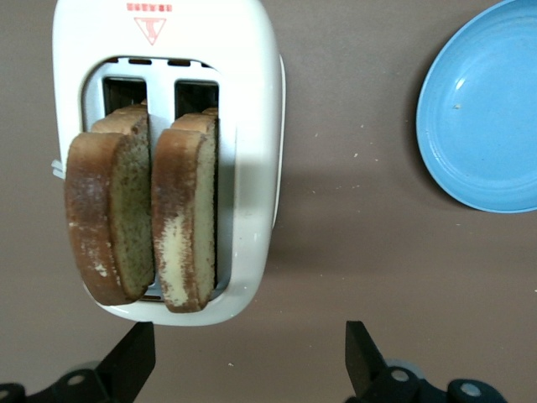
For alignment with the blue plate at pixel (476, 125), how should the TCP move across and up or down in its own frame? The move is 21.5 centimetres right and 12.8 centimetres up.
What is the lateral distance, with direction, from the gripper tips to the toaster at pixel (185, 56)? Around 3.6 centimetres left.
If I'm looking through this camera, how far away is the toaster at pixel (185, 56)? The toaster at pixel (185, 56) sits about 17.4 centimetres away.
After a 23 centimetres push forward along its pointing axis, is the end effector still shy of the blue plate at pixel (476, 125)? no
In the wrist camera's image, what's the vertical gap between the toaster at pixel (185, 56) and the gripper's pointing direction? Jog 14.1 centimetres up.
